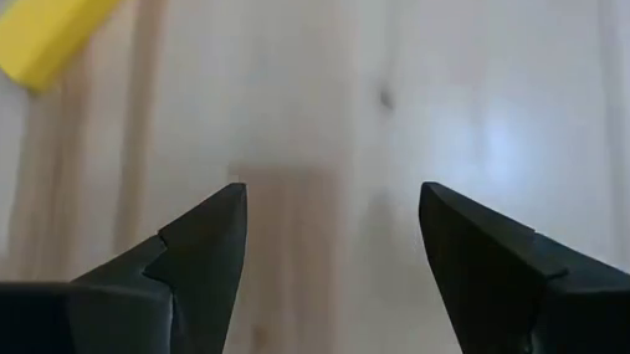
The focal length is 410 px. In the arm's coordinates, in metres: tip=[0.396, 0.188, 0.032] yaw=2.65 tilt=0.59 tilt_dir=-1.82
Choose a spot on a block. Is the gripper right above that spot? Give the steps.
Block: at (60, 6)
Where the gripper would land: (338, 205)
Offset right in the image ~ -0.100 m
Offset up in the image ~ 0.072 m
Image right, in the arm's axes = (cos(yaw), sin(yaw)) = (cos(2.65), sin(2.65)) = (-0.882, 0.472)
Image up, in the arm's axes = (-sin(yaw), cos(yaw)) = (-0.472, -0.882)
Move = offset right * image right + offset up * image up = -0.100 * (-0.882, 0.472) + 0.072 * (-0.472, -0.882) = (0.054, -0.111) m
Goal = tip + move = (0.396, 0.188) + (0.054, -0.111) = (0.450, 0.077) m
Distance to move = sqrt(0.054**2 + (-0.111)**2) = 0.123 m
Lined up (within 0.02 m)? 0.123 >= 0.02, so no
